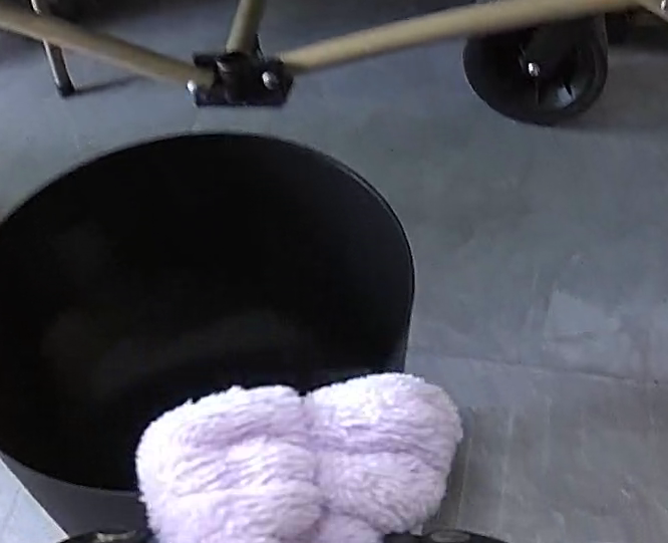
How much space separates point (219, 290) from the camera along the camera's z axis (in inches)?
18.65

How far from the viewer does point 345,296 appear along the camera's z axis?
0.43 metres

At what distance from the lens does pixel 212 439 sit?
11.1 centimetres

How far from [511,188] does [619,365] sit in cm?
24.0

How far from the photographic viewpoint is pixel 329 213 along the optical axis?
0.40 m

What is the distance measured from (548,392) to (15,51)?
91.0cm

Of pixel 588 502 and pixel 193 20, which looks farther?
pixel 193 20

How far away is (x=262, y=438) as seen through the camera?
0.368 ft

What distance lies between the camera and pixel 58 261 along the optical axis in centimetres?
39.5

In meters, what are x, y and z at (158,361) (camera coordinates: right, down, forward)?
(-0.118, 0.060, 0.493)

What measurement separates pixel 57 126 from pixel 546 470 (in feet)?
2.30

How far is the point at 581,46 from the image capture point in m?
0.76

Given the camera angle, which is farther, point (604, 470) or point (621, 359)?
point (621, 359)

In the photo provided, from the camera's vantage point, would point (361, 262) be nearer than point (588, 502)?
Yes

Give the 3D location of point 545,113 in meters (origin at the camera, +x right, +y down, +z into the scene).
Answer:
(0.243, -0.182, 0.822)

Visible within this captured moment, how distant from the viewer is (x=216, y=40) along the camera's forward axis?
1.01 metres

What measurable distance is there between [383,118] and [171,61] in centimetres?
52.5

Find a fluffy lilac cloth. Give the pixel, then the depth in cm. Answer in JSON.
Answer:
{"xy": [302, 495], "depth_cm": 10.3}
